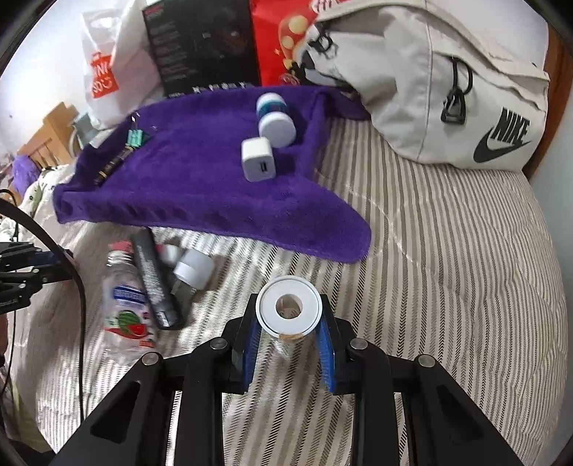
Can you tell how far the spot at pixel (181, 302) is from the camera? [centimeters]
The camera is 14.1 centimeters from the spot at pixel (181, 302).

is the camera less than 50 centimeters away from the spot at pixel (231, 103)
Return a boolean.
true

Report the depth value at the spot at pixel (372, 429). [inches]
1.5 inches from the camera.

